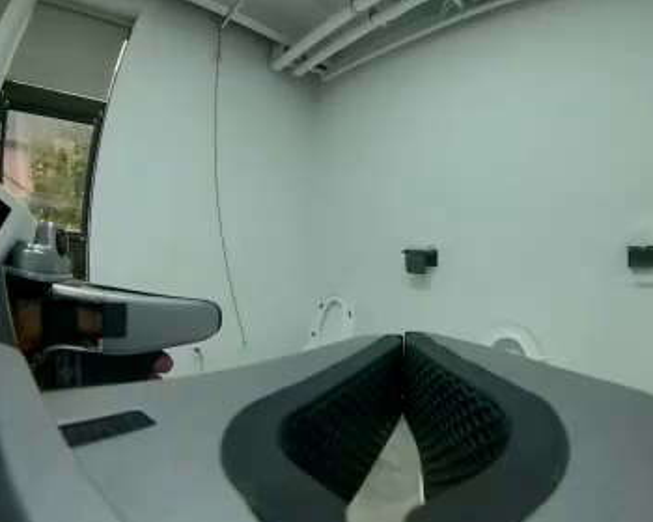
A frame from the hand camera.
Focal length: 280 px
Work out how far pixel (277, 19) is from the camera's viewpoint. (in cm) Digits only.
177.4
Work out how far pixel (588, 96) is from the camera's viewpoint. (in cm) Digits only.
76.7
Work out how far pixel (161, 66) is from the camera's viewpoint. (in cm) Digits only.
160.0
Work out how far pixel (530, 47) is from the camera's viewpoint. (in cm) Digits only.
92.2
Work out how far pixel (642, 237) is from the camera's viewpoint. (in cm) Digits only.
70.3
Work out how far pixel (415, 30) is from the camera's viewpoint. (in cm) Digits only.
140.7
